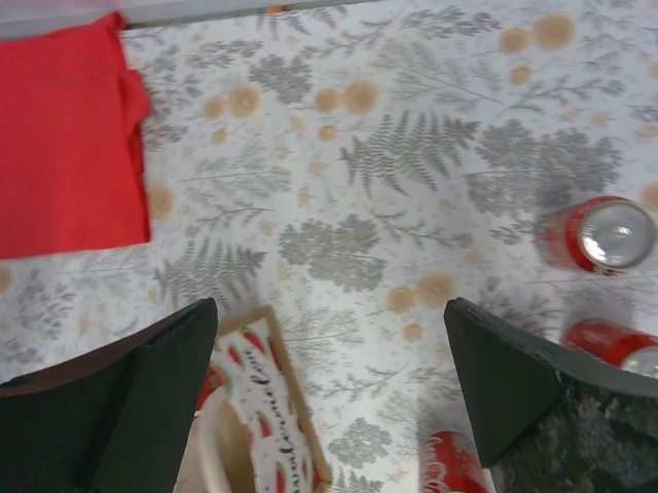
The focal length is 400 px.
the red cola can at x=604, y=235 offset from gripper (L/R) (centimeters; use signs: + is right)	+21.1
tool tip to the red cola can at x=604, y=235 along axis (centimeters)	12.8
